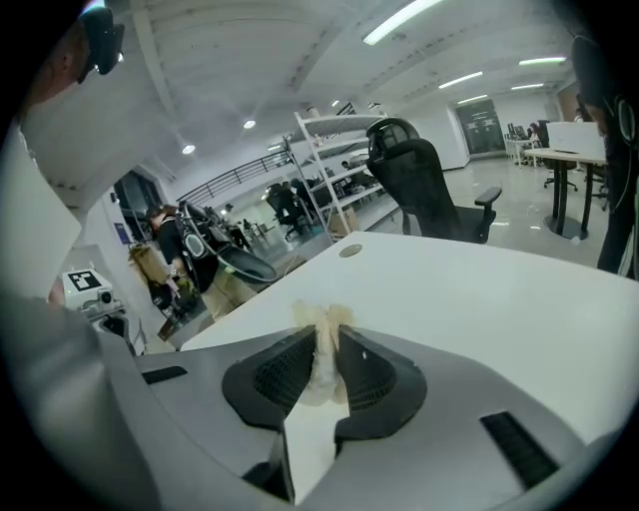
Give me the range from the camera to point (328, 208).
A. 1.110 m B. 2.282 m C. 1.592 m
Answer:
B. 2.282 m
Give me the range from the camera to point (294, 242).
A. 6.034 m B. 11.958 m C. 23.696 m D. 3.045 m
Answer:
D. 3.045 m
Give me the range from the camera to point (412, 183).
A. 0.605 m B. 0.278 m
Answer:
A. 0.605 m
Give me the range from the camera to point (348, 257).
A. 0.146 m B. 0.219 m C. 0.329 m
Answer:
C. 0.329 m
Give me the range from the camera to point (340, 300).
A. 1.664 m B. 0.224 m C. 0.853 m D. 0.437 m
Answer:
B. 0.224 m
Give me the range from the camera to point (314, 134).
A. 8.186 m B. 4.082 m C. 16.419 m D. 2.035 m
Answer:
D. 2.035 m
